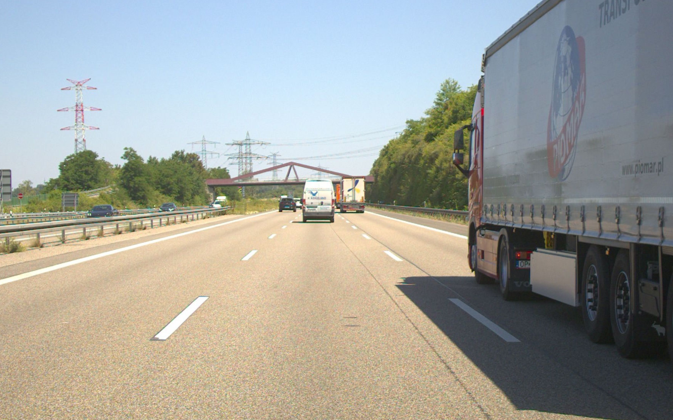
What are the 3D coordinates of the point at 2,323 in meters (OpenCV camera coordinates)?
(-4.01, 1.36, 15.72)

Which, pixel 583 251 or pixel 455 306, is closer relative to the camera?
pixel 583 251

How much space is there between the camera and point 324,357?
1261 cm

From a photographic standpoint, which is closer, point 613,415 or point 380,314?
point 613,415

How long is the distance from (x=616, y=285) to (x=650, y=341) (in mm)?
1076

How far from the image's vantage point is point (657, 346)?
1154 centimetres

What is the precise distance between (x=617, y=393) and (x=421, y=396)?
165 cm

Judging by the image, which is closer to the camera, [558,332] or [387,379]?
[387,379]

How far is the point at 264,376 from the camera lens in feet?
36.9

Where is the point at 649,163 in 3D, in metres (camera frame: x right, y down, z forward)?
(2.74, -0.40, 11.50)

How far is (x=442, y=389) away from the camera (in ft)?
34.7

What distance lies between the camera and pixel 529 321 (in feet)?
54.2

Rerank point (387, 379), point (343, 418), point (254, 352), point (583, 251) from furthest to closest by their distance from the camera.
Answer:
point (583, 251) → point (254, 352) → point (387, 379) → point (343, 418)

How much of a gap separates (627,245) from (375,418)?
4.11 metres

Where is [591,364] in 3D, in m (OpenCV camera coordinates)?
(2.41, 1.45, 12.37)

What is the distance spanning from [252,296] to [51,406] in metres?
10.5

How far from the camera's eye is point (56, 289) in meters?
21.1

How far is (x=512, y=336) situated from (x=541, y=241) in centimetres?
359

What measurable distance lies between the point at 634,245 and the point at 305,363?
10.5ft

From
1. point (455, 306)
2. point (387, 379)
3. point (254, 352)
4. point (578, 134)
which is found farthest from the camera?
point (455, 306)

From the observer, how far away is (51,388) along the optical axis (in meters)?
10.4

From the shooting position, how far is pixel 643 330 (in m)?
12.2

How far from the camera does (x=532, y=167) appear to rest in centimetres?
1800
